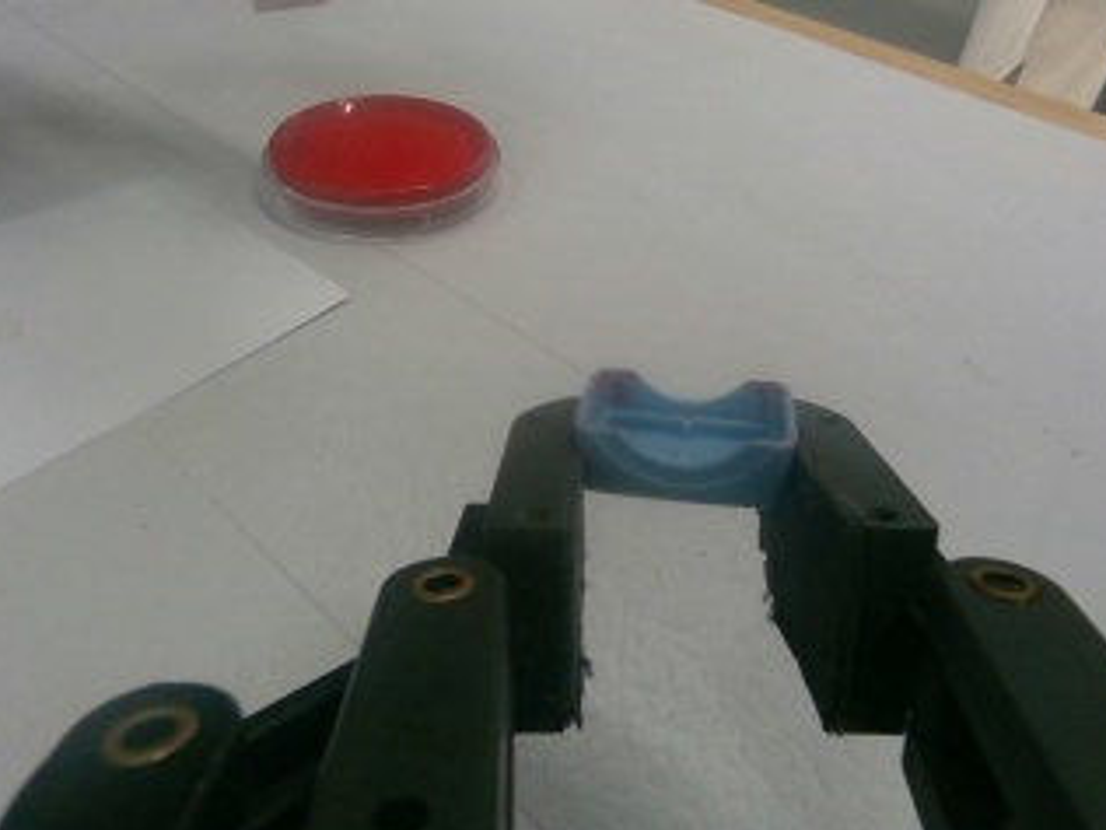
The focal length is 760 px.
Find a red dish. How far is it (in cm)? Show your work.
Position in the image: (383, 148)
Endpoints: (267, 150), (491, 150)
Size in the image = 491 - 267 = 224 px
True size ~ 7.5 cm
Distance = focal length * true size / size in the image = 760 * 7.5 / 224 = 25.4 cm
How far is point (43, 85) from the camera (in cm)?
30.4
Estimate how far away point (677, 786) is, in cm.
13.5
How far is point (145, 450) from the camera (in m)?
0.179
